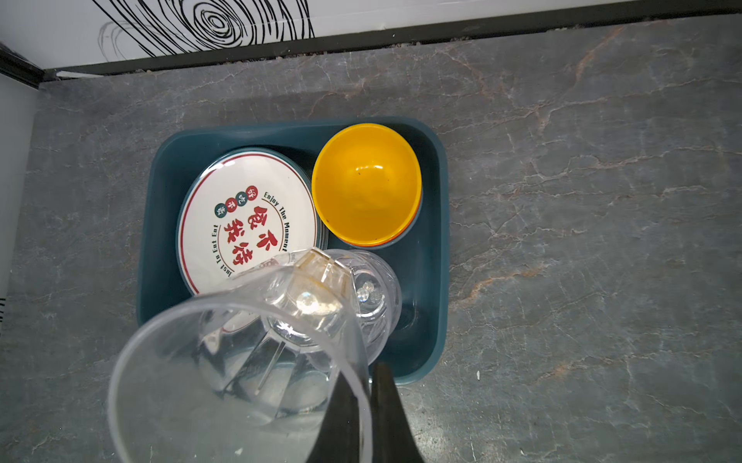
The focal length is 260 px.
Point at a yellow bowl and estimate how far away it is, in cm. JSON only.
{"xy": [367, 180], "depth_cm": 28.9}
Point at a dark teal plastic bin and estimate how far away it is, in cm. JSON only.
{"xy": [416, 256], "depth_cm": 31.2}
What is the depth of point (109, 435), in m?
0.382
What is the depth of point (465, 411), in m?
0.293
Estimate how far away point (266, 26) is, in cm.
39.4
